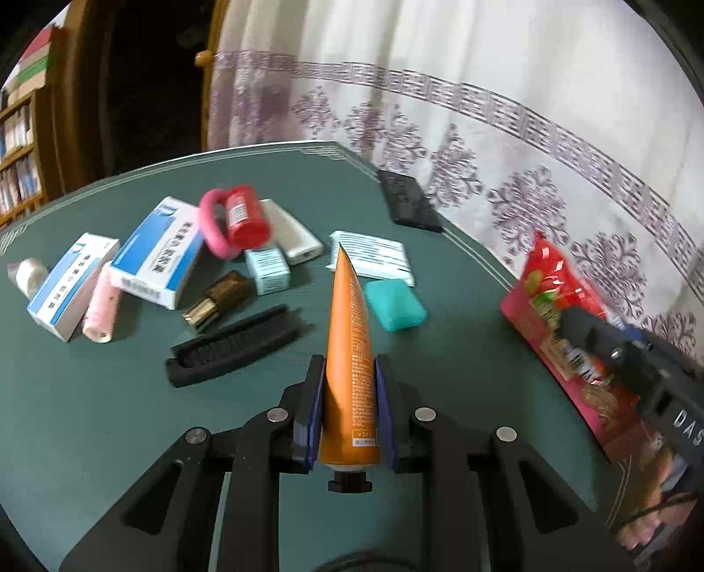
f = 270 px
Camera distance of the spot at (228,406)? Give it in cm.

15 centimeters

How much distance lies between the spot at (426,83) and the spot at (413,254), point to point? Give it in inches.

12 inches

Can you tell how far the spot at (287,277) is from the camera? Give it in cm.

21 centimeters

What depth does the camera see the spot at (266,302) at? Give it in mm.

213 millimeters

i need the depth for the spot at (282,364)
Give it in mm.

179 millimeters

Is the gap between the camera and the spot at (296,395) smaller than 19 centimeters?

Yes

